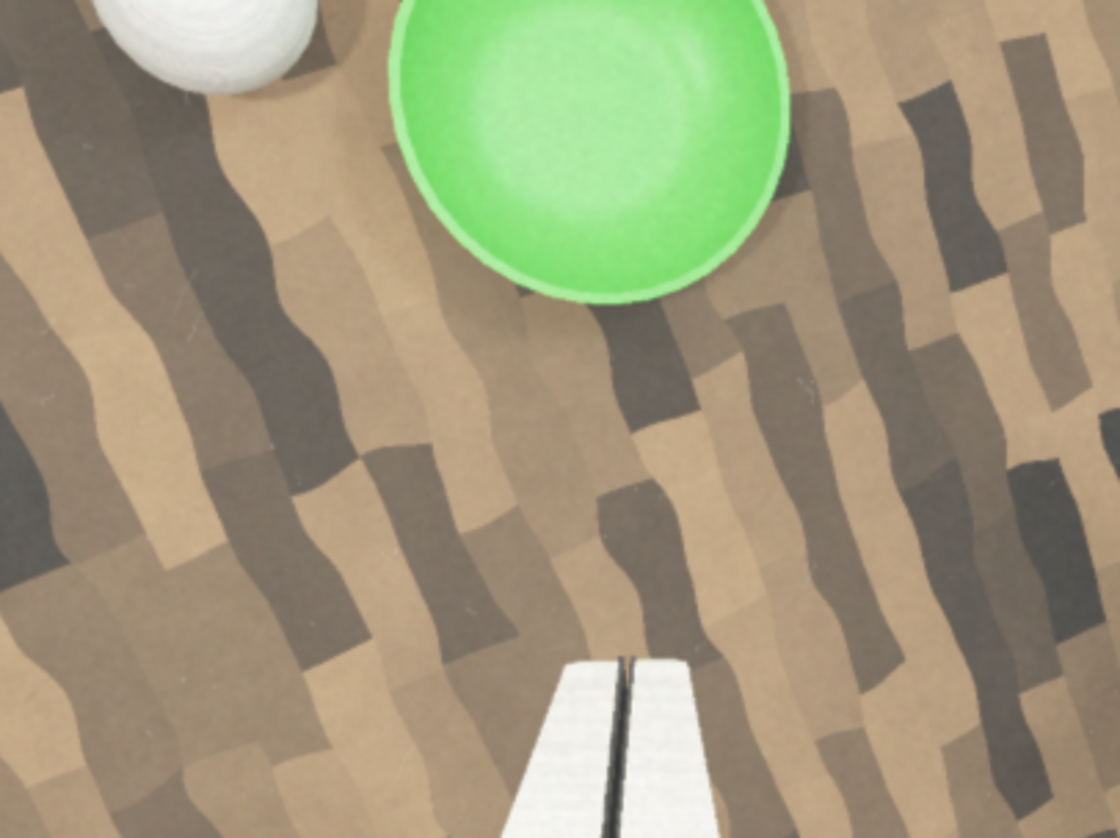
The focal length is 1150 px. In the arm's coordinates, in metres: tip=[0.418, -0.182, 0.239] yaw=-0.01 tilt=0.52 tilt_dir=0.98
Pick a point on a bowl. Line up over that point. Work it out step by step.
Bowl: pixel (588, 92)
Spot straight below the gripper: (439, 463)
Gap right in the picture: about 0.053 m
Gap up in the picture: about 0.121 m
Picture right, in the arm's axes = (cos(yaw), sin(yaw)) = (cos(-0.01), sin(-0.01)) = (1.000, -0.010)
Picture up, in the arm's axes = (-sin(yaw), cos(yaw)) = (0.010, 1.000)
Move = gap right * picture right + gap up * picture up = 0.053 * (1.000, -0.010) + 0.121 * (0.010, 1.000) = (0.054, 0.120) m
Goal = tip + move = (0.418, -0.182) + (0.054, 0.120) = (0.472, -0.062) m
Distance to move = sqrt(0.054^2 + 0.120^2) = 0.132 m
Lined up before the move (within 0.02 m)? 0.132 >= 0.02, so no
